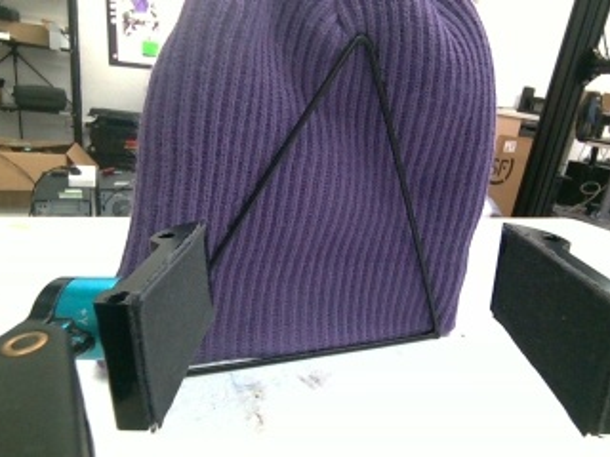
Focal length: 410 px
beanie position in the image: [319, 162]
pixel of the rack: [386, 191]
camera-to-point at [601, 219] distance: 3.27 meters
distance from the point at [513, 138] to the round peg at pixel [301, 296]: not in view
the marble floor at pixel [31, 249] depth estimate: marble floor not visible
